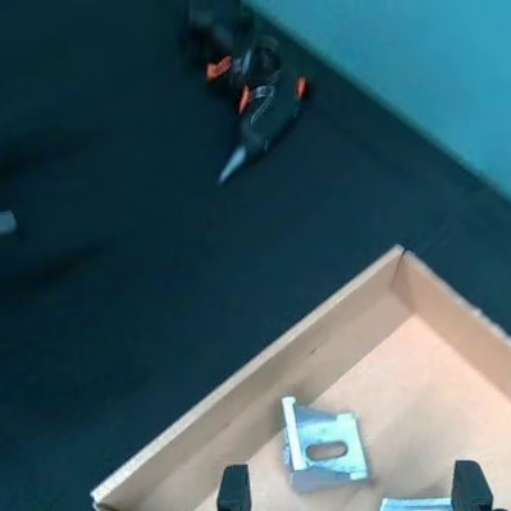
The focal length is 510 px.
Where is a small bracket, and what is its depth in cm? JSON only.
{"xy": [324, 456], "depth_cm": 26.3}
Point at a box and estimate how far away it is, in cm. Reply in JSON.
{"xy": [441, 388], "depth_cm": 29.1}
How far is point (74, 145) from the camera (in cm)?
35.1
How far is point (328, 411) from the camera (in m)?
0.28
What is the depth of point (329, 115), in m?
0.39
